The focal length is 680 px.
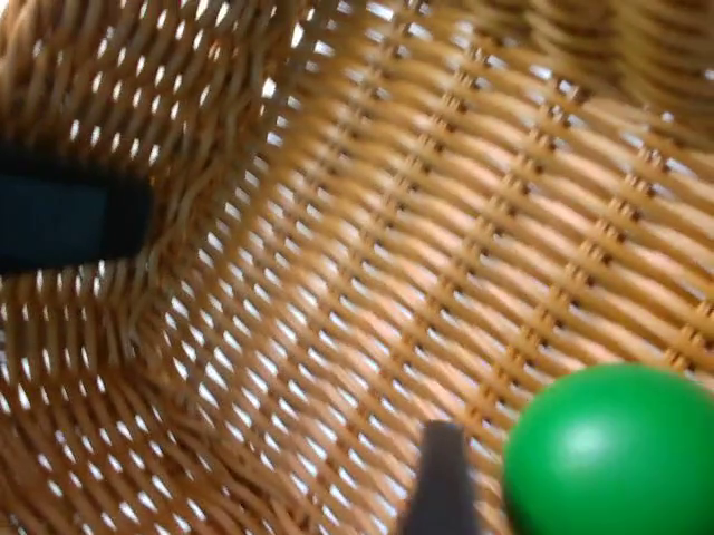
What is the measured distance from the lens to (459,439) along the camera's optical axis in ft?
0.356

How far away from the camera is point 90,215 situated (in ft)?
0.583

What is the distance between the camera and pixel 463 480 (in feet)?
0.311

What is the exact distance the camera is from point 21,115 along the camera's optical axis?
0.154 m

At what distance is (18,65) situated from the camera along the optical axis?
5.84 inches

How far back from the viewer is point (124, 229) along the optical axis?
18.7 cm

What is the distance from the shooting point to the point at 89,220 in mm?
178

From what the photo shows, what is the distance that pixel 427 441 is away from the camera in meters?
0.107

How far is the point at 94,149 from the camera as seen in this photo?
173mm

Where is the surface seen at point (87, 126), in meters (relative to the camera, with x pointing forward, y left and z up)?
(0.168, 0.066, 0.039)
